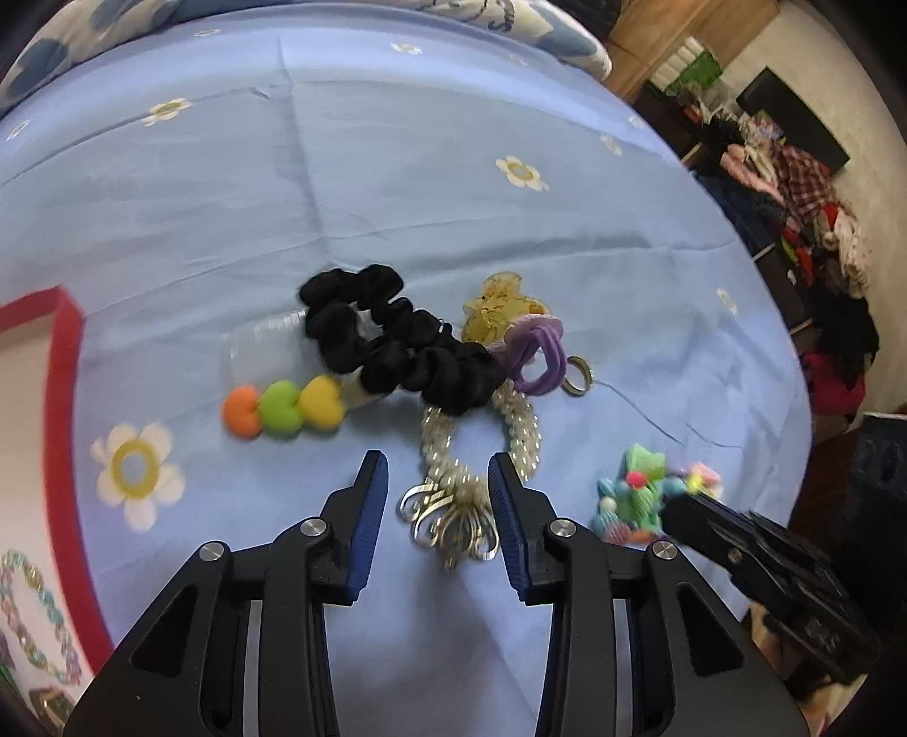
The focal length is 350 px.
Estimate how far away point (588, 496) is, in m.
0.163
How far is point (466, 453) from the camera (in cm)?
15.3
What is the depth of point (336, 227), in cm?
17.6
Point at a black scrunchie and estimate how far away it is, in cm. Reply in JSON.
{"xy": [417, 354], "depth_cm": 13.7}
